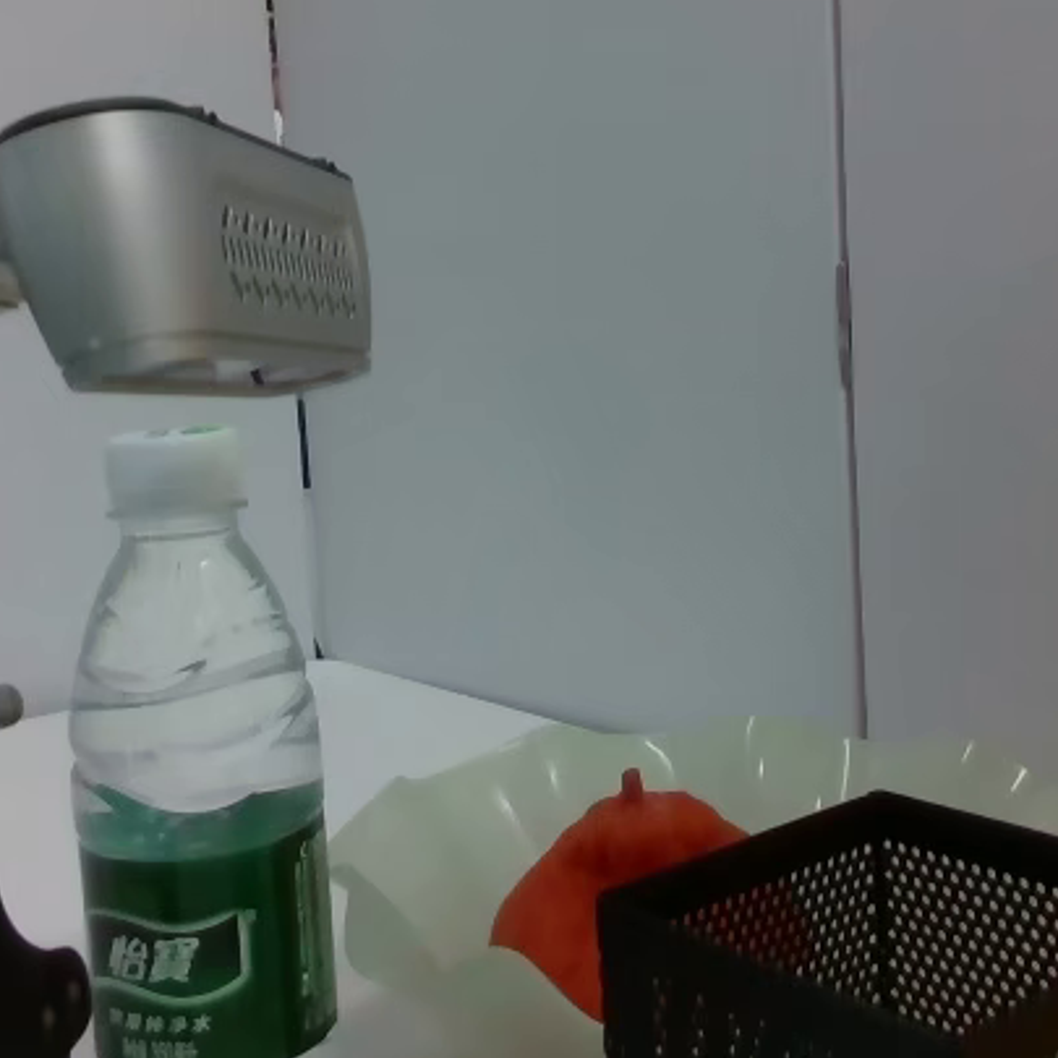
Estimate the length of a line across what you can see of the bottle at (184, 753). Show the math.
True span ~ 5.8 cm
Edge pixels: (74, 760), (320, 745)
Span in the image = sqrt((320 - 74)**2 + (760 - 745)**2) = 246 px
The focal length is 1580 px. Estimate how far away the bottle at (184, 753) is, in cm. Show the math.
Depth = focal length * true span / span in the image = 1580 * 5.8 / 246 = 37.3 cm
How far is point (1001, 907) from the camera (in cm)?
27.4
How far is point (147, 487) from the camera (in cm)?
36.9
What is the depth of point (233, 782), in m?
0.368
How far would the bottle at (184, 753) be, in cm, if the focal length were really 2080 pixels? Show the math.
Depth = focal length * true span / span in the image = 2080 * 5.8 / 246 = 49.0 cm
